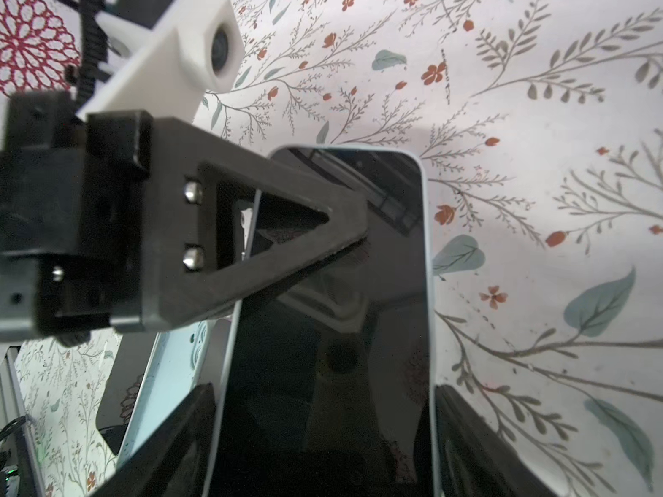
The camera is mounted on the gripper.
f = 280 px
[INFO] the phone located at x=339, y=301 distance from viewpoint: 11 centimetres
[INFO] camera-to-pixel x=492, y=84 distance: 17 centimetres
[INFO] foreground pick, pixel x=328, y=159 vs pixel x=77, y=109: Pixel x=77, y=109
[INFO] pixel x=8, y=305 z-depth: 7 centimetres
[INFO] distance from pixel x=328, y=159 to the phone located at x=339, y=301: 7 centimetres
